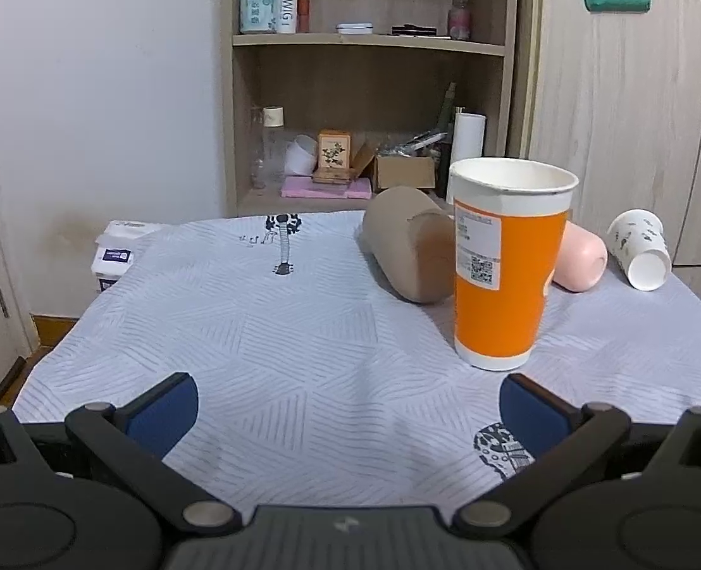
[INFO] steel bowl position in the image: not found
[INFO] pink cup pixel: (581, 255)
[INFO] pixel of the white tablecloth: (274, 333)
[INFO] the orange paper cup depth (from camera): 27.6 centimetres
